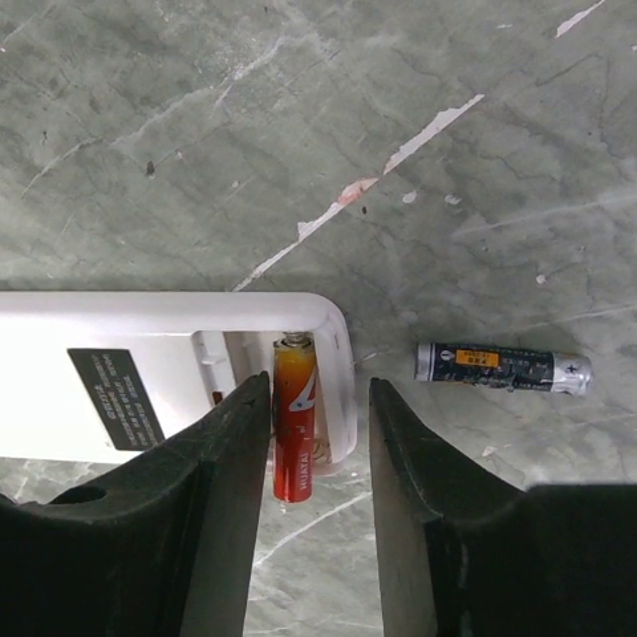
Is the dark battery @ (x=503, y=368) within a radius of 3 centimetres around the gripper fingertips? No.
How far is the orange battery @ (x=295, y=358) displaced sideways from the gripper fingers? Roughly 0.5 centimetres left.
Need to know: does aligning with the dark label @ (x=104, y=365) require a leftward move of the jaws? Yes.
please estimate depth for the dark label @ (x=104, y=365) It's about 14.4 centimetres away.
